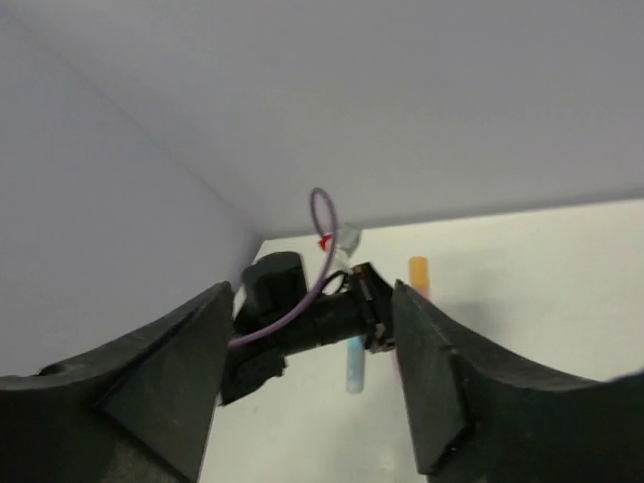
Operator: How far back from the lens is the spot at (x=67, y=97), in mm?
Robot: Around 787 millimetres
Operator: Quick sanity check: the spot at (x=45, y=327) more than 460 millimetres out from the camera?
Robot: Yes
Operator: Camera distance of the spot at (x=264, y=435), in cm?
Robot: Around 70.1 centimetres
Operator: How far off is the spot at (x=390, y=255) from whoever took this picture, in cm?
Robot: Around 78.4 centimetres
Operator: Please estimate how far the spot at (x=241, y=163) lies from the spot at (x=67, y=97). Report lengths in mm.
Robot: Around 338 millimetres
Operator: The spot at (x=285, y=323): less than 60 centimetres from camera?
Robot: Yes
